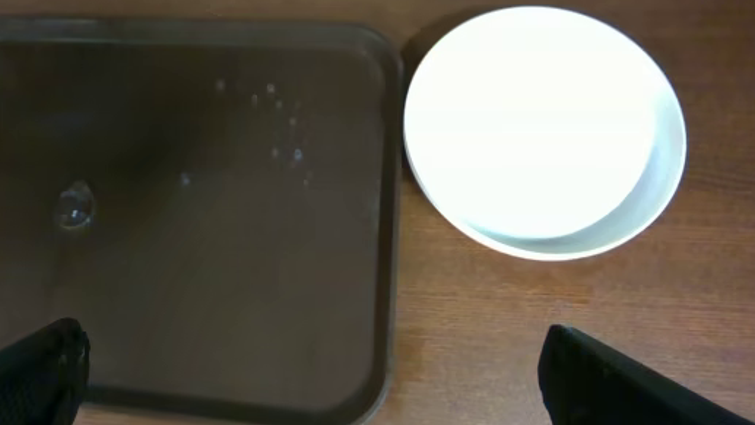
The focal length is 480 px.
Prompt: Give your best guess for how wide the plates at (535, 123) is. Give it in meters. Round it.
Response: 0.19 m

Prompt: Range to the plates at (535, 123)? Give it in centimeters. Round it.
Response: 36 cm

